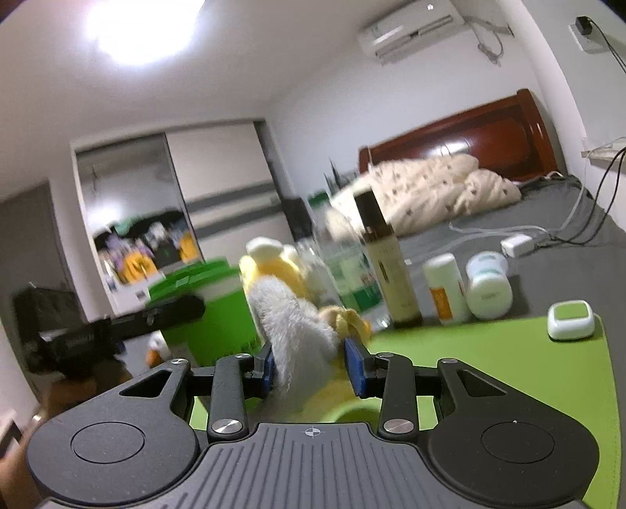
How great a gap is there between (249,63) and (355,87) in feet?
2.926

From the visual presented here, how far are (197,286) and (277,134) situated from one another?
3.043 meters

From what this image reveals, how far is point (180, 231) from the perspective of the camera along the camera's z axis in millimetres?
2307

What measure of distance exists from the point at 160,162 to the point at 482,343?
293.2 centimetres

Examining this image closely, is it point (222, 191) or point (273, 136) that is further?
point (273, 136)

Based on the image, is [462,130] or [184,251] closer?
[462,130]

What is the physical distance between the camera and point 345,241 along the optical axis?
0.407 m

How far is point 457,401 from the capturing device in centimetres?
6.3

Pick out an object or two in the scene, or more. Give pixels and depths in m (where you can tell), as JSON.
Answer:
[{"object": "dark brown bottle", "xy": [388, 271], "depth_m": 0.372}, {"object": "green mat", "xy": [515, 356], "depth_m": 0.214}, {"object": "fluffy grey-white cloth", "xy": [297, 333], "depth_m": 0.113}, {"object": "small white-green box", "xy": [570, 319]}]

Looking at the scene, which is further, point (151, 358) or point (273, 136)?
point (273, 136)

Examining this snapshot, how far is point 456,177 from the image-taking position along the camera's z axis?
110.3 centimetres

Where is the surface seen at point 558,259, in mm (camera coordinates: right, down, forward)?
(392, -17, 343)

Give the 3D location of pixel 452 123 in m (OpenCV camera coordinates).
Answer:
(0.945, -0.993, 1.636)

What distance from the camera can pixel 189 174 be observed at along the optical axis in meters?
2.285

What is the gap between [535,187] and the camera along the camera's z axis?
1.002 metres

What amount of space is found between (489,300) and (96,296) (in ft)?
8.175

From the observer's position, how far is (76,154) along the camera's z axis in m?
1.620

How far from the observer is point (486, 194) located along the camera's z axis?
36.97 inches
